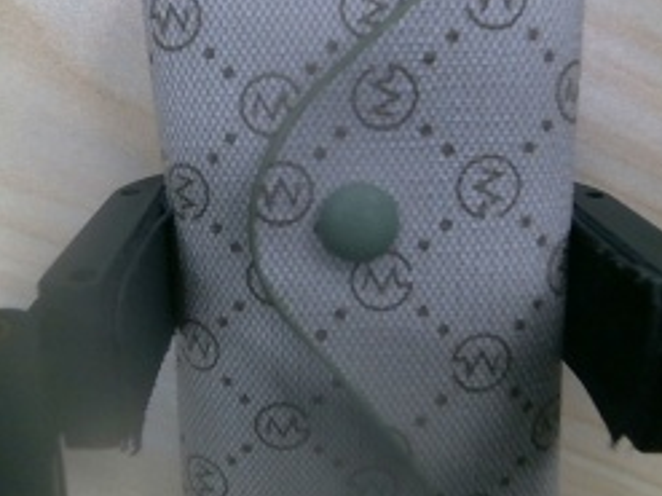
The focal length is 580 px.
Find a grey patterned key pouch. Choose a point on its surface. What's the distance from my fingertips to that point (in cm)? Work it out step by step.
Where the fingertips would meet: at (347, 224), depth ≈ 11.2 cm
Grey patterned key pouch: at (363, 38), depth ≈ 6.7 cm
Forward = object depth - fingertip depth = 6.7 - 11.2 = -4.5 cm
Right of the fingertips ≈ -0.2 cm
Down from the fingertips ≈ -2.5 cm
Total distance = sqrt(forward^2 + right^2 + down^2) = sqrt((-4.5)^2 + (-0.2)^2 + (-2.5)^2) = 5.2 cm
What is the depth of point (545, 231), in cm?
6.8
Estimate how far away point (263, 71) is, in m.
0.068
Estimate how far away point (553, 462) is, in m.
0.075
